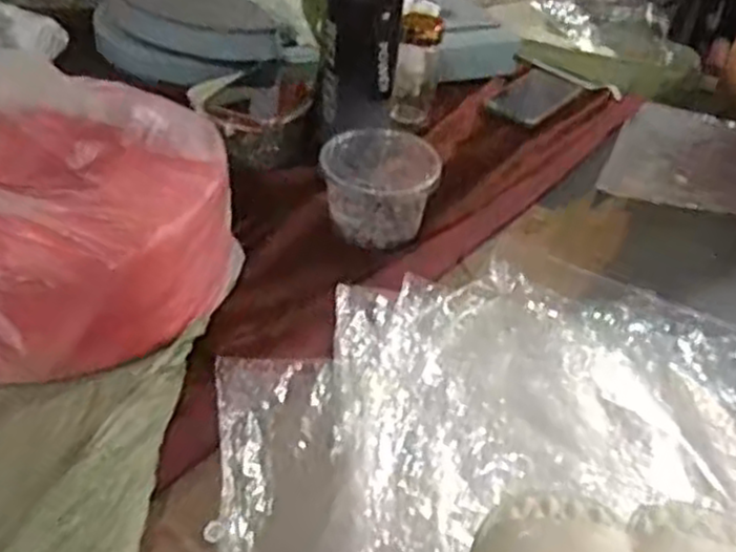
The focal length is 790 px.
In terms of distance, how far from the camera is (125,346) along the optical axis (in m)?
0.607

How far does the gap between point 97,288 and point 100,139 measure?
0.351ft

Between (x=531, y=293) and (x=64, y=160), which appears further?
(x=531, y=293)

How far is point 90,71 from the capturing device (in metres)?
0.646

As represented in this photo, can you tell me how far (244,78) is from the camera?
844 mm

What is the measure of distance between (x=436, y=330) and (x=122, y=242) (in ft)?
0.828

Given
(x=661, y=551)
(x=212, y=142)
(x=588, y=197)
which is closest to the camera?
(x=661, y=551)

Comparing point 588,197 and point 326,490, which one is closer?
point 326,490

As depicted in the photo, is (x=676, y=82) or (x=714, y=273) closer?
(x=714, y=273)

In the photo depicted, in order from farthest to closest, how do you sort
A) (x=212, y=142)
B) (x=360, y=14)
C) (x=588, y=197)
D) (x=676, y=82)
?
(x=676, y=82) → (x=588, y=197) → (x=360, y=14) → (x=212, y=142)

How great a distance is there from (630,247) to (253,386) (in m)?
0.424

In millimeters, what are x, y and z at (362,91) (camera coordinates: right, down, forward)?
(-5, -185, 796)

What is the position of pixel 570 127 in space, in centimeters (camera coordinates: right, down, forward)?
(24.7, -18.1, 95.5)

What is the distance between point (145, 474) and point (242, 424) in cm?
7.0

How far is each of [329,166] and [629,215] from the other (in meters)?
0.319

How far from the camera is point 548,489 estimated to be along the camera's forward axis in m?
0.541

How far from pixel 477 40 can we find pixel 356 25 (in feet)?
1.105

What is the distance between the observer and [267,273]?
70.7 centimetres

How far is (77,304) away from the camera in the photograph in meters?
0.554

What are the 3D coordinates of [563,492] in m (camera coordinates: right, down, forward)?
(0.134, 0.149, 0.538)

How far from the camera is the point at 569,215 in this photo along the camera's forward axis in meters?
0.808

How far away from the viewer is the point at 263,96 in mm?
865

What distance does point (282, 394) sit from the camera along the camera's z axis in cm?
56.9
